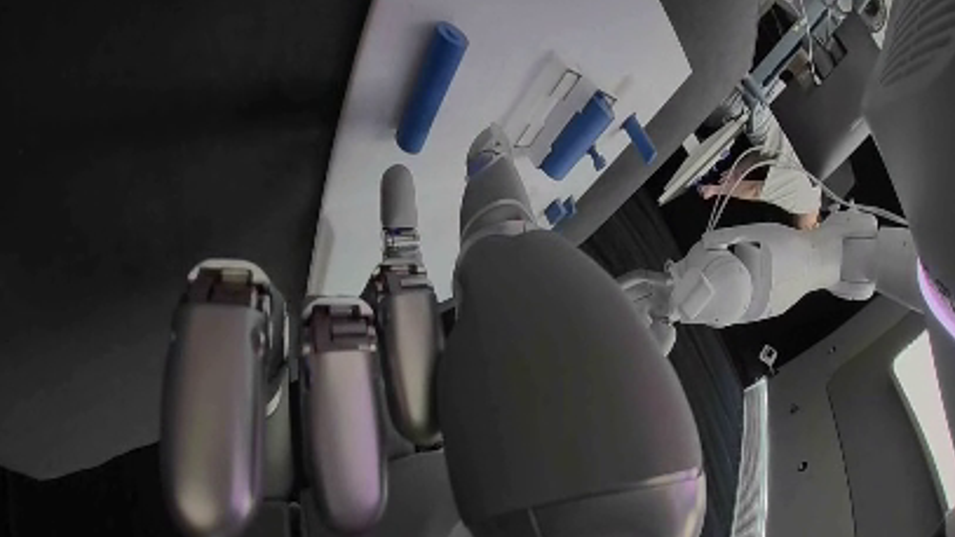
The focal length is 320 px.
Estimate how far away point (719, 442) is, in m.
1.69
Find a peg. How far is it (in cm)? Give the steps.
Position in the image: (430, 85)
Edges: (401, 147), (454, 30)
Size in the image = sqrt((454 - 401)^2 + (147 - 30)^2) = 128 px
Actual size: about 4.9 cm
Distance = focal length * actual size / size in the image = 320 * 4.9 / 128 = 12.2 cm
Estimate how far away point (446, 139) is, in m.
0.18
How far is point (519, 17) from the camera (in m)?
0.13
